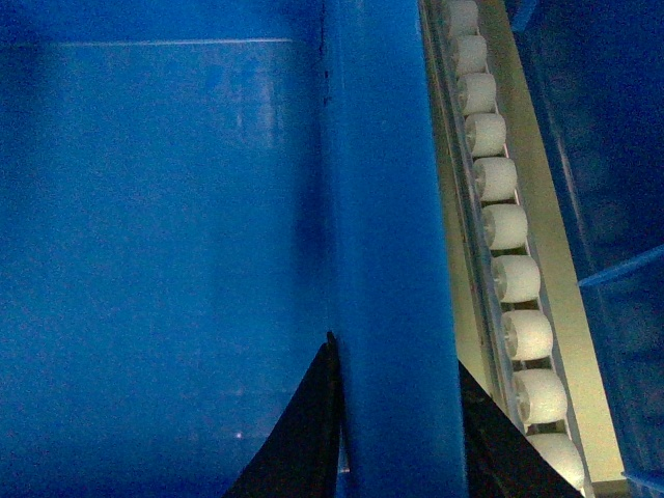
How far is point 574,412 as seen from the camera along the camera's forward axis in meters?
0.247

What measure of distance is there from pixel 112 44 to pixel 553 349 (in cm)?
33.7

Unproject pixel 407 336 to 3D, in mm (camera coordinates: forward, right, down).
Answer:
(67, 11, 13)

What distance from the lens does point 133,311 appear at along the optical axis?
216mm

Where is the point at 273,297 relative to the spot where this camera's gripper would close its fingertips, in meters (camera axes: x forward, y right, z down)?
(0.128, -0.045, 0.000)

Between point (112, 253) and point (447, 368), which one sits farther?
point (112, 253)

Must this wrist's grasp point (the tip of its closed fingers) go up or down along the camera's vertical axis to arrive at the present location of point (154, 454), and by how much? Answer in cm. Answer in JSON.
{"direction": "down", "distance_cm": 7.6}

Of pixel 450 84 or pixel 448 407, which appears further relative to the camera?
pixel 450 84

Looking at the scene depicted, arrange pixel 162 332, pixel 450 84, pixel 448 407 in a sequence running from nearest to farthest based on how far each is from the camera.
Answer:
1. pixel 448 407
2. pixel 162 332
3. pixel 450 84

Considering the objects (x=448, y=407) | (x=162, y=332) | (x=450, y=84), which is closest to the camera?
(x=448, y=407)

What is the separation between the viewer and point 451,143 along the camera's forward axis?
0.979 feet

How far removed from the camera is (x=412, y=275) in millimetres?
68

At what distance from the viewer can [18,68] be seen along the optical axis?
0.247 metres

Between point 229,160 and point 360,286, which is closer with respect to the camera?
point 360,286

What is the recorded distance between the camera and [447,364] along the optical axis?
65mm

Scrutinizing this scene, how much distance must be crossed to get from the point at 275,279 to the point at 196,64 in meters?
0.146

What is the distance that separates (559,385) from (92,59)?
34.7 centimetres

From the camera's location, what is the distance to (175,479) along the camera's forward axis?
201 millimetres

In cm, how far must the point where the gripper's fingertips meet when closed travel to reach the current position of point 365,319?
3.5

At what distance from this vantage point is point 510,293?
0.842 ft

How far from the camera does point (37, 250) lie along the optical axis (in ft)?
0.751

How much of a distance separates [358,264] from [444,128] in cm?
26.5

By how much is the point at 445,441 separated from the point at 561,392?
21.1cm

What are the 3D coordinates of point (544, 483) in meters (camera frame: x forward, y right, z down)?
(0.063, 0.031, 0.035)

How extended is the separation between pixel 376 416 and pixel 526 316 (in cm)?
21.4

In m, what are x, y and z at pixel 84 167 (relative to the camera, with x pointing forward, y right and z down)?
(0.241, -0.148, -0.051)

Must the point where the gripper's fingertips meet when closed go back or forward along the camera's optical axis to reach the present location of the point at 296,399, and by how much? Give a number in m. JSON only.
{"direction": "back", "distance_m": 0.024}
